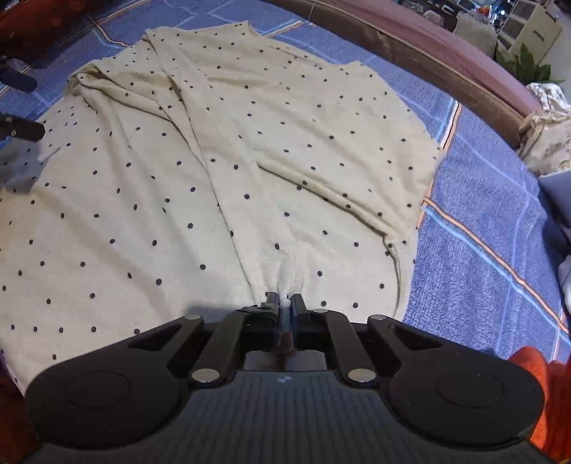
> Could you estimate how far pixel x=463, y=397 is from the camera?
4.1 centimetres
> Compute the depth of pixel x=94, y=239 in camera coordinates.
16.5 centimetres
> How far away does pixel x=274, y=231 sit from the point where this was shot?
19.9 centimetres
